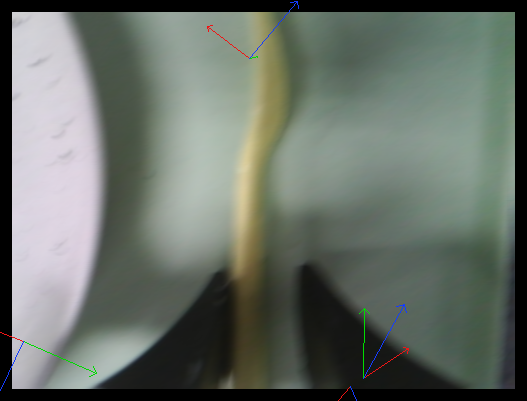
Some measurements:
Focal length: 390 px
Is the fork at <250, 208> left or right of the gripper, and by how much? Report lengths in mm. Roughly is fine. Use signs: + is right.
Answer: -6
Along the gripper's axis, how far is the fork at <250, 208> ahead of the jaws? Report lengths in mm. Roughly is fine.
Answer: 6
